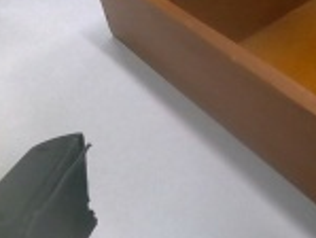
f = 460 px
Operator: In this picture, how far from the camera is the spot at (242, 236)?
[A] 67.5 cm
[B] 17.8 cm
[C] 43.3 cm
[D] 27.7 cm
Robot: B
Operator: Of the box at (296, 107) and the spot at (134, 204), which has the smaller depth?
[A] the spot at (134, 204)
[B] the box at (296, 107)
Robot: B
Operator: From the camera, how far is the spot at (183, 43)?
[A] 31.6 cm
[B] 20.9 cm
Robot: B
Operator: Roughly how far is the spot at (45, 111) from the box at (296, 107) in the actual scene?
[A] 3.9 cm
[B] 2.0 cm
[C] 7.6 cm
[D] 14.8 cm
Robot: D
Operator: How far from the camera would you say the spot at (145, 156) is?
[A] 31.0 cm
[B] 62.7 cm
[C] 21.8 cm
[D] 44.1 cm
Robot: C
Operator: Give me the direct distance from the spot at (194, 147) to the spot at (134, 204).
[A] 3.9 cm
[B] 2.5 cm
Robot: A
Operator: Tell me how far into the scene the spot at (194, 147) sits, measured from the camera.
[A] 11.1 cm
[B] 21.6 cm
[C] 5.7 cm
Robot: B
